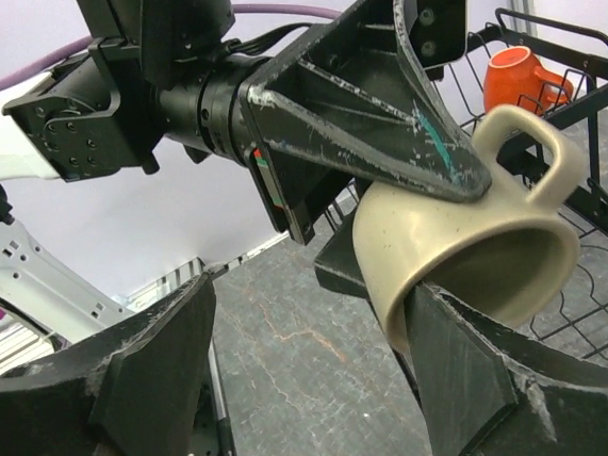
Input: To keep the orange cup at (520,84) in the shot while discarding one half, left or right, which half goes?
Output: left
Input: With the gripper at the image centre, which of its sides is more likely to bump the beige cup at (526,260), left or right?
Output: right
